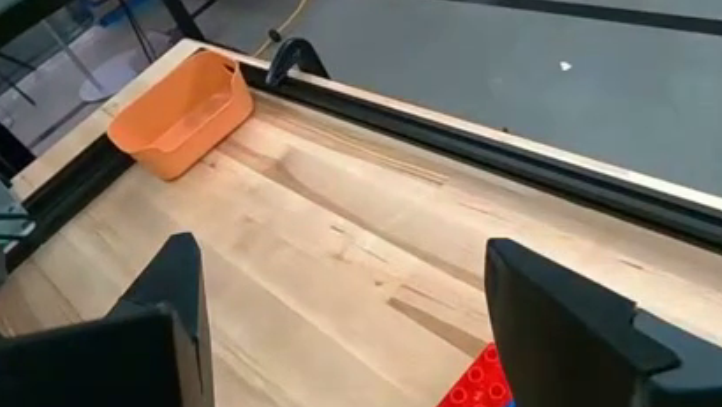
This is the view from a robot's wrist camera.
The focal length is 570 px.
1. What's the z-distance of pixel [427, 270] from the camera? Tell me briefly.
About 44 centimeters from the camera.
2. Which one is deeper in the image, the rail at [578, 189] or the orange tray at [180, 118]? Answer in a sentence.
The farther one is the orange tray.
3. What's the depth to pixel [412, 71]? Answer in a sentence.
Its depth is about 210 centimeters.
